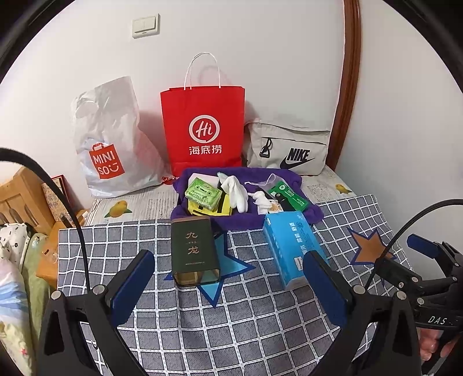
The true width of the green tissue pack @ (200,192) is 2.1 in.
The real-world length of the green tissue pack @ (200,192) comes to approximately 3.1 in.
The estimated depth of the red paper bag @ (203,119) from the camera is 17.6 in.
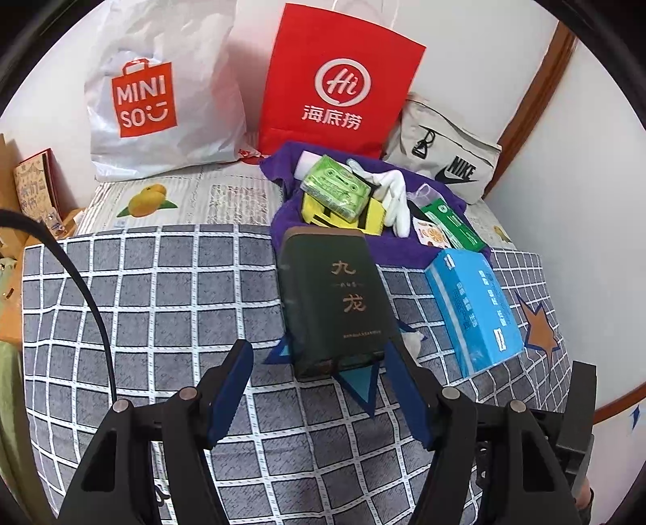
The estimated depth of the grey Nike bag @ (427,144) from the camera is 15.7 in.
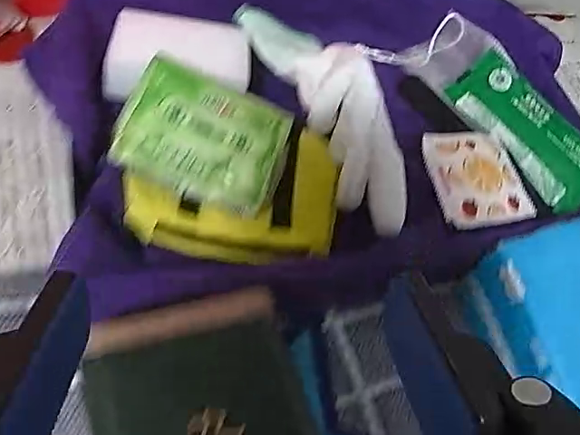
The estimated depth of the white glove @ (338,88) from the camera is 10.0 in.
